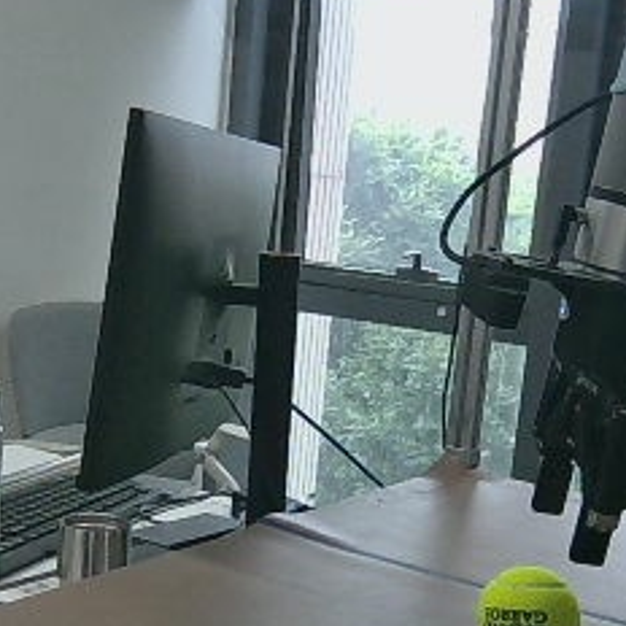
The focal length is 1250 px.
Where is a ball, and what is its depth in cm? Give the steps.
Pixel: (532, 616)
Endpoints: (478, 619), (578, 619)
Size in the image = 578 − 478 = 100 px
Physical size ≈ 6.4 cm
Distance = focal length × physical size ÷ size in the image = 1250 × 6.4 ÷ 100 = 80.0 cm
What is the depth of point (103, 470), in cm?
105.5
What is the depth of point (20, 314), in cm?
246.2
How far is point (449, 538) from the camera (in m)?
1.134
